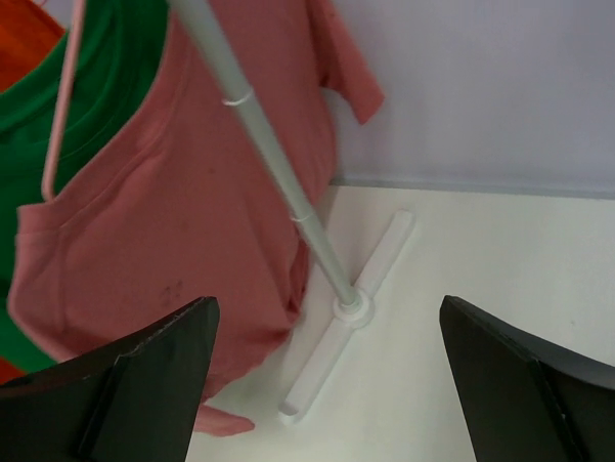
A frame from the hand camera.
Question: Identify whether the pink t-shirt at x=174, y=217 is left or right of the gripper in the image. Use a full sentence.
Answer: In the photo, the pink t-shirt at x=174, y=217 is found to the left of the gripper.

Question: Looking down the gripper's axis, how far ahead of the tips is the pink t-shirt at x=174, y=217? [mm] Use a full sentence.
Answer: Ignoring sideways offset, the pink t-shirt at x=174, y=217 is ahead of the fingertips along the approach axis by 159 mm.

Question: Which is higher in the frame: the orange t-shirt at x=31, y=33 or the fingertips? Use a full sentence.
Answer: The orange t-shirt at x=31, y=33 is higher in the frame.

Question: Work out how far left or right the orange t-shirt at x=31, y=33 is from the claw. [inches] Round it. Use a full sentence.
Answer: Measured left/right from the fingertips, the orange t-shirt at x=31, y=33 sits 10 in left.

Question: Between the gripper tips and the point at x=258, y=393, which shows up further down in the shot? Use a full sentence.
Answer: The point at x=258, y=393 is further down in the shot.

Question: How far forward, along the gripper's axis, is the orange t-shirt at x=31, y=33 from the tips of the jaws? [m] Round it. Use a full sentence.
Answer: The forward distance from the fingertips along the tool axis to the orange t-shirt at x=31, y=33 is 0.29 m.

